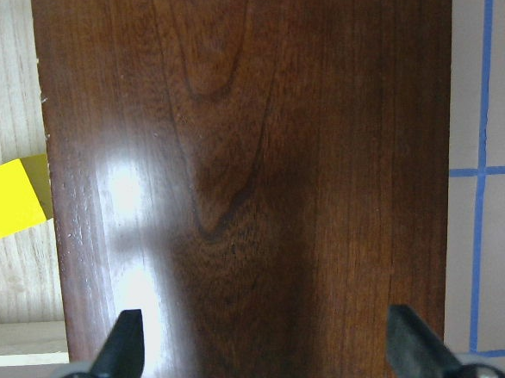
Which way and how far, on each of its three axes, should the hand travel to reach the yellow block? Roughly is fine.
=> Left 7 inches / up 1 inch / forward 5 inches
